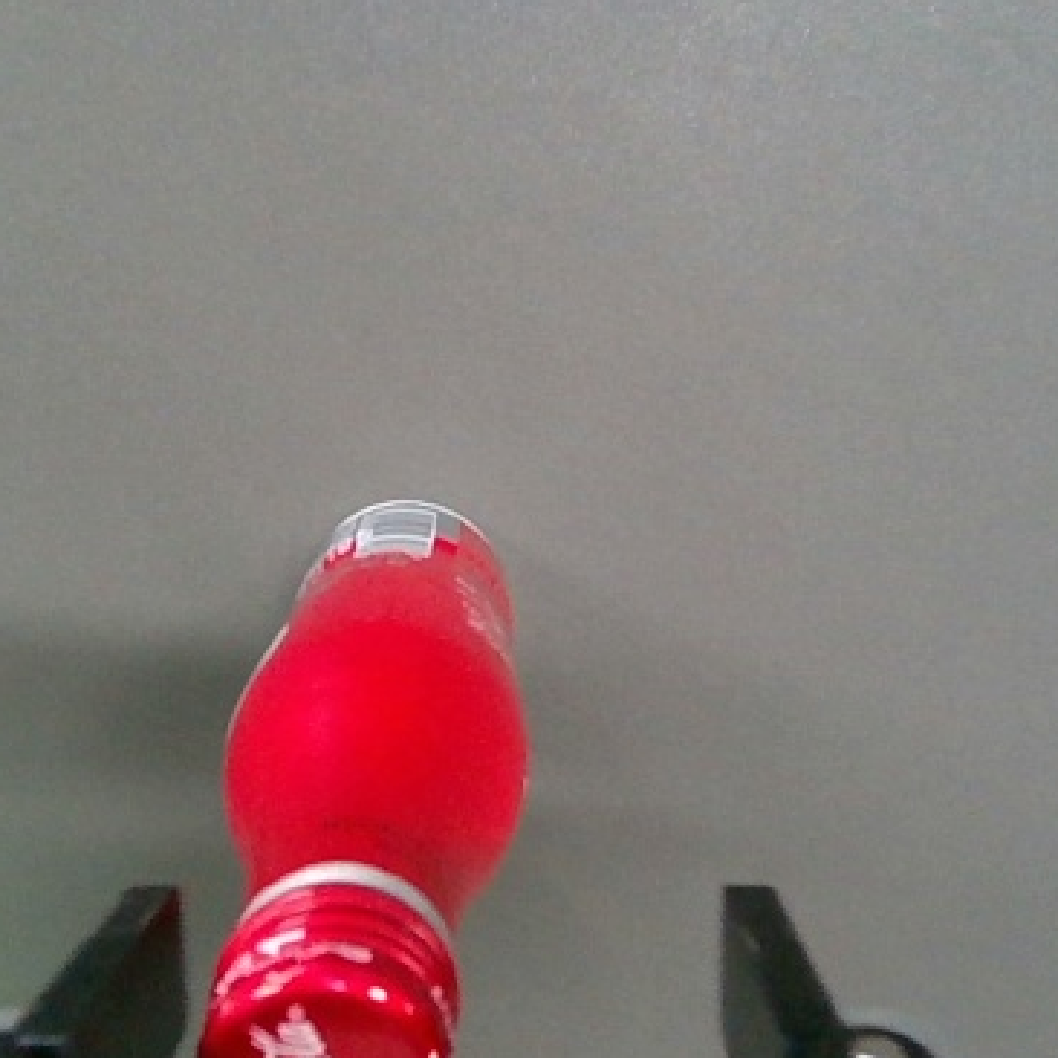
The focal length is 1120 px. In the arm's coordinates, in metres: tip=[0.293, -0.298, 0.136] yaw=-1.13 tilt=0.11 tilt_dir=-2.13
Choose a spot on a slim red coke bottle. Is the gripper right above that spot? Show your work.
Slim red coke bottle: pixel (383, 744)
Going straight down, the gripper lands at: (437, 921)
Offset right in the image ≈ -0.007 m
Offset up in the image ≈ 0.025 m
Image right, in the arm's axes = (cos(yaw), sin(yaw)) = (cos(-1.13), sin(-1.13)) = (0.427, -0.904)
Image up, in the arm's axes = (-sin(yaw), cos(yaw)) = (0.904, 0.427)
Move = offset right × image right + offset up × image up = -0.007 × (0.427, -0.904) + 0.025 × (0.904, 0.427) = (0.020, 0.017) m
Target = tip + move = (0.293, -0.298) + (0.020, 0.017) = (0.313, -0.281) m
Length of the move = √(0.020² + 0.017²) = 0.026 m
Lined up (within 0.02 m)? 0.026 ≥ 0.02, so no
